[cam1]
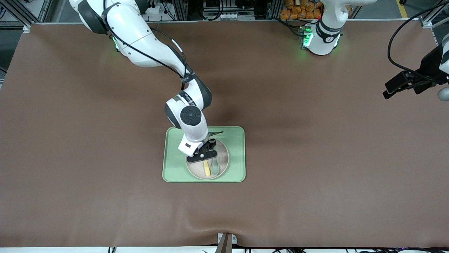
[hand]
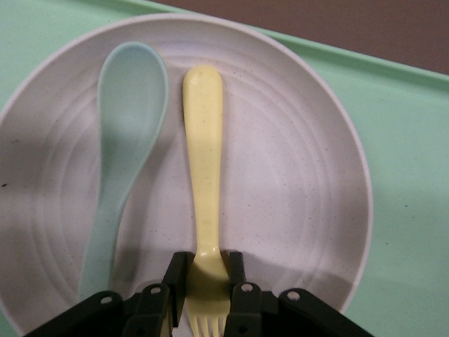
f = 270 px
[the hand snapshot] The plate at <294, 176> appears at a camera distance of 16 centimetres.
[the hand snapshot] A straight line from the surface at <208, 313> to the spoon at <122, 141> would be 10 centimetres long.
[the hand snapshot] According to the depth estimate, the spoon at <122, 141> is 15 centimetres from the camera.
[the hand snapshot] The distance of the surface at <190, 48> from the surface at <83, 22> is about 7 centimetres.
